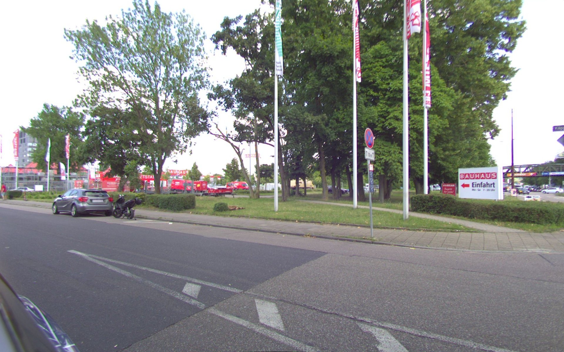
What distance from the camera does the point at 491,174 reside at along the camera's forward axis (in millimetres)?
18349

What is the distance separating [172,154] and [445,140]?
26328 millimetres

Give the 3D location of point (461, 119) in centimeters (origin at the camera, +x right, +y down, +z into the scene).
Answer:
(1562, -460, 2496)

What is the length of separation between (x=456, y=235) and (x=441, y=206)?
5.30 meters

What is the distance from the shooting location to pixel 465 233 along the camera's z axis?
29.8ft

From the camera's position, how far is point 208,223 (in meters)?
12.5

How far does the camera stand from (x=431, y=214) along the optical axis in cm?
1370

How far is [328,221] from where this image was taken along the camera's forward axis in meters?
11.5

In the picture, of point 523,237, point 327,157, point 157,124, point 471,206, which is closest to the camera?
point 523,237

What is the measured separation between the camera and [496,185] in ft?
59.3

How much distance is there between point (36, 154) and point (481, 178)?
294ft

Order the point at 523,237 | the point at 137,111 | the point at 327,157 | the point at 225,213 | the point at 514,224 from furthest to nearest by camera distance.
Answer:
the point at 137,111 > the point at 327,157 > the point at 225,213 > the point at 514,224 > the point at 523,237

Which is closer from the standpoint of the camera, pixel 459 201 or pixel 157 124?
pixel 459 201

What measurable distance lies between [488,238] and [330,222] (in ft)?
16.3

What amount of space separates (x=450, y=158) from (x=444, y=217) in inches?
499

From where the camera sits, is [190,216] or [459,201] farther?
[190,216]

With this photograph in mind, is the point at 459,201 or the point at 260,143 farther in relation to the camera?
the point at 260,143

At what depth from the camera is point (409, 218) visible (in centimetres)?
1091

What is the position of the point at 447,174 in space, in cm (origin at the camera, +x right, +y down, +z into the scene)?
(1349, -3, 2324)

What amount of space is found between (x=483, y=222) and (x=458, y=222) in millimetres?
930

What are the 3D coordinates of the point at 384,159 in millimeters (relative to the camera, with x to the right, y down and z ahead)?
(7886, -1099, 21692)

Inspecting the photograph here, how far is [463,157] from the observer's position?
25157 mm

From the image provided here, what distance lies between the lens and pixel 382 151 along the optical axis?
19.9m
